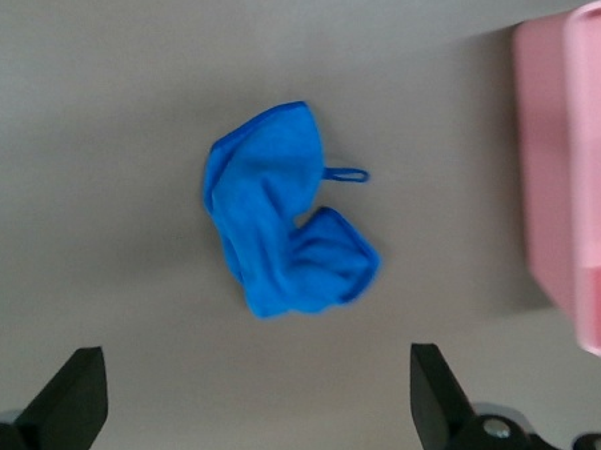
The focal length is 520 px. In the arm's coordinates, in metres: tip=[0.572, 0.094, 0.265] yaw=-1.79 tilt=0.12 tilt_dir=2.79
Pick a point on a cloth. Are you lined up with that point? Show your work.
Cloth: pixel (267, 171)
Where the gripper would land: (278, 185)
Error right in the picture ≈ -0.007 m
Error up in the picture ≈ 0.009 m
Picture right, in the arm's axes = (cos(yaw), sin(yaw)) = (cos(-1.79), sin(-1.79)) = (-0.217, -0.976)
Picture up, in the arm's axes = (-sin(yaw), cos(yaw)) = (0.976, -0.217)
Move = error right * picture right + error up * picture up = -0.007 * (-0.217, -0.976) + 0.009 * (0.976, -0.217) = (0.010, 0.005) m
Goal = tip + move = (0.572, 0.094) + (0.010, 0.005) = (0.582, 0.099) m
Length of the move = sqrt(0.010^2 + 0.005^2) = 0.011 m
Lined up (within 0.02 m)? 0.011 < 0.02, so yes
